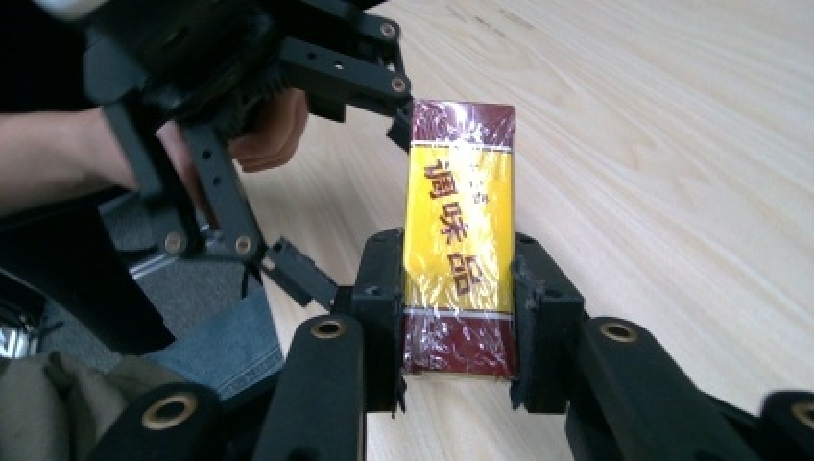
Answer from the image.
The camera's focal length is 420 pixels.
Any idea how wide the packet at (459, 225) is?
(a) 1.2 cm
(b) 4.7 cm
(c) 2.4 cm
(c) 2.4 cm

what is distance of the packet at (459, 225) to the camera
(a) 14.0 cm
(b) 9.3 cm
(b) 9.3 cm

